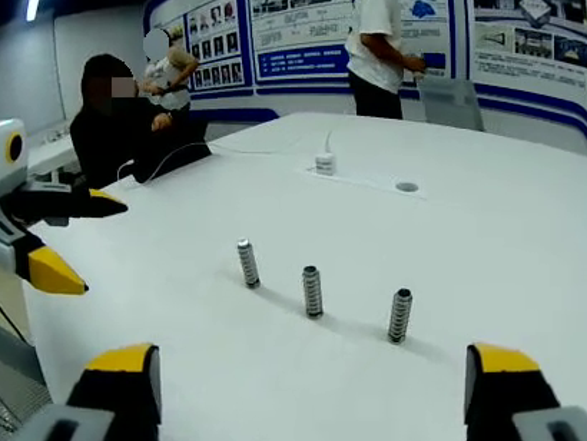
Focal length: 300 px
<question>How long would a straight line from the surface at (488, 231) to the surface at (75, 245) be, in mm?</question>
<answer>693 millimeters</answer>
<question>From the camera, how far is the surface at (265, 75), in mm?</question>
<answer>2749 millimeters</answer>
<question>How far are the surface at (295, 397) and the surface at (428, 344) from each other, in mm?</question>
<answer>125 millimeters</answer>
<question>Camera-to-surface at (222, 153) range, in mm?</question>
<answer>831 millimeters</answer>
<question>In terms of depth, which comes first from the camera: the surface at (75, 245) or the surface at (428, 344)?</question>
<answer>The surface at (428, 344)</answer>
<question>Which sits further from the lens, the surface at (295, 397) or the surface at (463, 231)?</question>
<answer>The surface at (463, 231)</answer>
<question>Measure how far the surface at (265, 75) and the surface at (222, 153) are from each other. Answer in mm.</question>
<answer>2294 millimeters</answer>
<question>Tell me how far into the scene the surface at (488, 231) sits, measured from the camera. Answer in mm.</question>
<answer>369 millimeters</answer>
